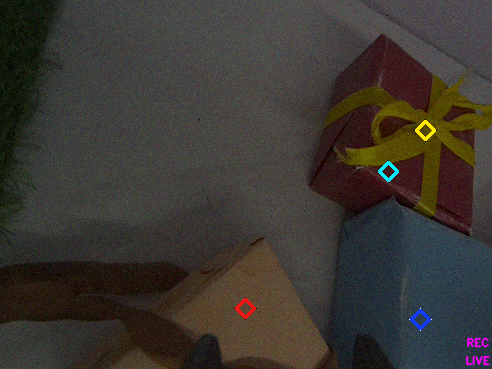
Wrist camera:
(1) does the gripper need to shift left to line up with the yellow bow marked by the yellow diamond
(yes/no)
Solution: No
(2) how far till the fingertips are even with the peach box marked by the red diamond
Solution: 75 mm
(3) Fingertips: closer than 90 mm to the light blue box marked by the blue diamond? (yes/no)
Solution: No
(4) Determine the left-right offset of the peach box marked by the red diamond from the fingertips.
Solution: 27 mm left
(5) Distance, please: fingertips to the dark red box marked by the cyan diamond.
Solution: 193 mm
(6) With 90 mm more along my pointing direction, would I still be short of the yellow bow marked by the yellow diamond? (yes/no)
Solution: Yes
